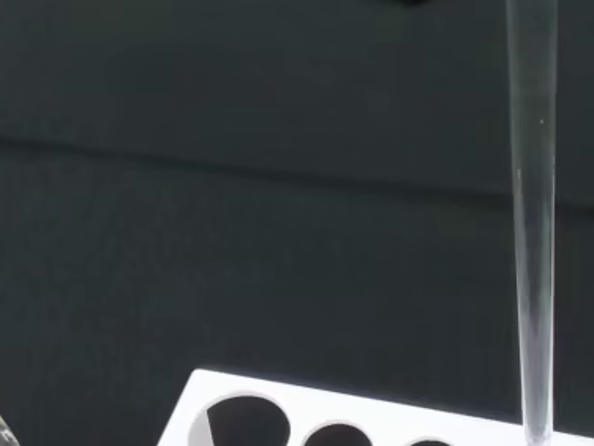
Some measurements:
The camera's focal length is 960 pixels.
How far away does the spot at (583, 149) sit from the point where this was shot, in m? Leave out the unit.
0.531
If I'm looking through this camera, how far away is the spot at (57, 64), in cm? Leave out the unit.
63.0
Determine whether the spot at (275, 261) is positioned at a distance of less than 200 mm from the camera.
no
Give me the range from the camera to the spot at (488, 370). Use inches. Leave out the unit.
16.7
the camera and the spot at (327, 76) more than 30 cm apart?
yes
